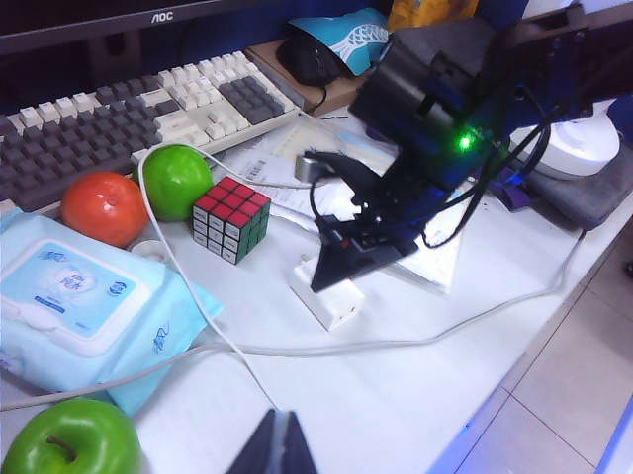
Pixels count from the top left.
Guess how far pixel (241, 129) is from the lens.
Roughly 23.0 in.

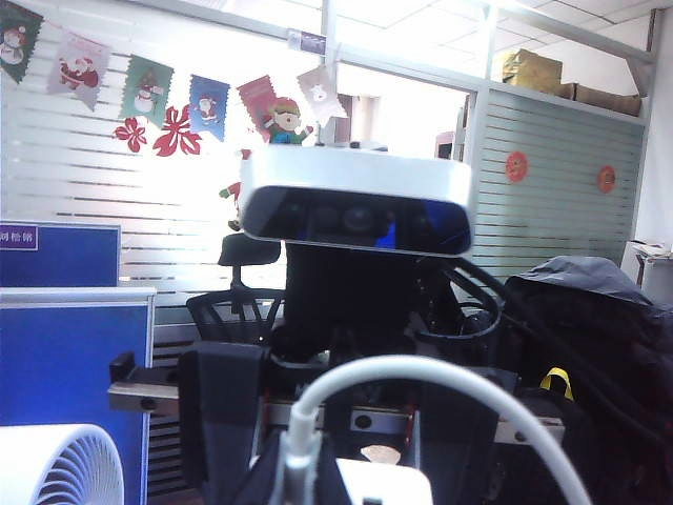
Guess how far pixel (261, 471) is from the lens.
Roughly 3.3 in.

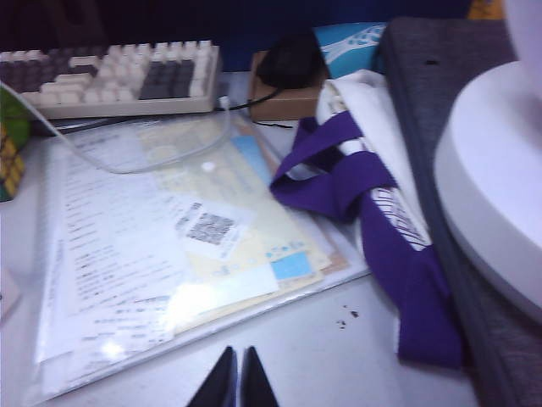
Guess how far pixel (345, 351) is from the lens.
Roughly 8.8 in.

